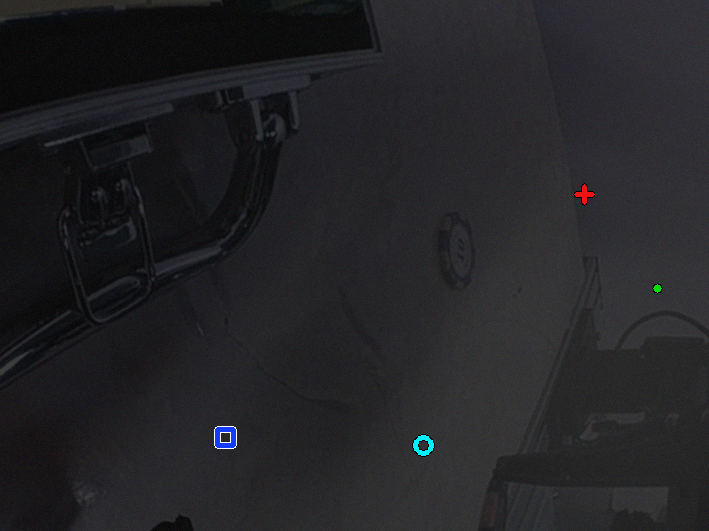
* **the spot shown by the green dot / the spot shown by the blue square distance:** 623 millimetres.
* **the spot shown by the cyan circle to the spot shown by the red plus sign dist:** 476 millimetres.
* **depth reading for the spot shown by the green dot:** 608 millimetres.
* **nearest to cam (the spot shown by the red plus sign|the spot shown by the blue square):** The spot shown by the blue square.
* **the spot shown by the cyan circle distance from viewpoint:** 235 millimetres.
